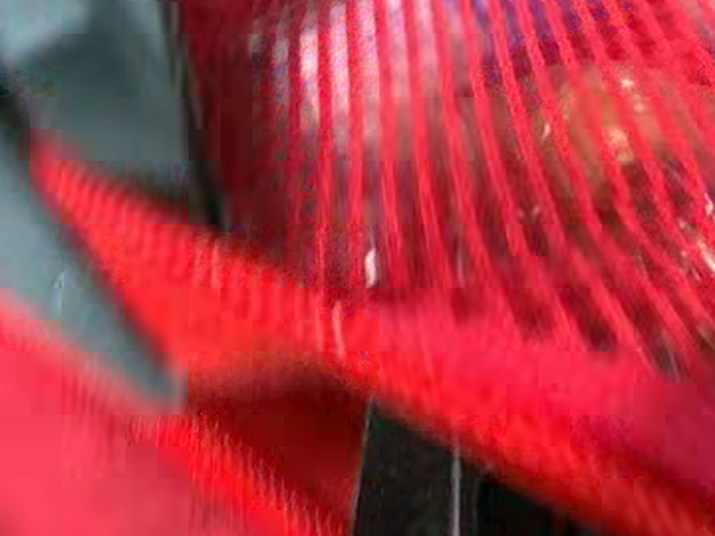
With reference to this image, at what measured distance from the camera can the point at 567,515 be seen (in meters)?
0.062

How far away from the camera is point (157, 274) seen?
2.58 inches

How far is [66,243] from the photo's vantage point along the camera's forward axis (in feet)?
0.212

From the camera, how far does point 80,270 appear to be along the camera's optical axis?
0.065 m

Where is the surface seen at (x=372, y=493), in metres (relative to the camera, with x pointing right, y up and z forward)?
(0.001, -0.017, 0.062)

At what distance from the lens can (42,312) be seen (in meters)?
0.064

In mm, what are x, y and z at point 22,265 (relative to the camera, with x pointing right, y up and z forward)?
(-26, 0, 63)

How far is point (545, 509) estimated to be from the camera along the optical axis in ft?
0.205

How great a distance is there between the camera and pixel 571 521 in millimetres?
62

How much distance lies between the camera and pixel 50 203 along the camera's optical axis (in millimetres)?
65

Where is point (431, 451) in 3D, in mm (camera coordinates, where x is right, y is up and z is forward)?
(6, -14, 62)

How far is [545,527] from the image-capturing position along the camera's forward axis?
62 millimetres
